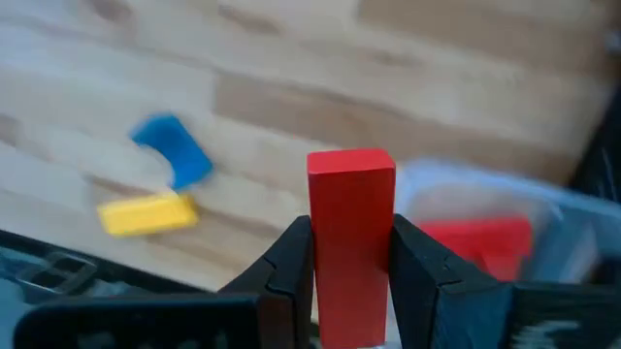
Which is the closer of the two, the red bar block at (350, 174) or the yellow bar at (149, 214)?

the red bar block

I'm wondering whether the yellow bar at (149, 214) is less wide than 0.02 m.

nope

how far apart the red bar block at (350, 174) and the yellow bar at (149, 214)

27.6 cm

